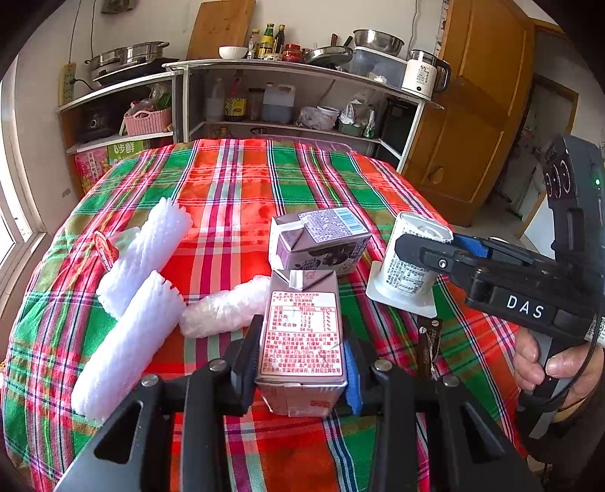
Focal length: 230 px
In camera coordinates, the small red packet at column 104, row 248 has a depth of 14 centimetres.
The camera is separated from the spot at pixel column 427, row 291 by 16 centimetres.
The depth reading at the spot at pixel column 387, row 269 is 17 centimetres.
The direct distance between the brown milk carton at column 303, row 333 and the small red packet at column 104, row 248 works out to 17 centimetres.
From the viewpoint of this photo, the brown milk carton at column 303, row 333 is 10 centimetres away.
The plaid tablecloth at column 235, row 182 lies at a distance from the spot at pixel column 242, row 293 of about 20 centimetres.
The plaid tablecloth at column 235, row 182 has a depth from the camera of 30 centimetres.
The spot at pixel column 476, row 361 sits 16 centimetres from the camera.
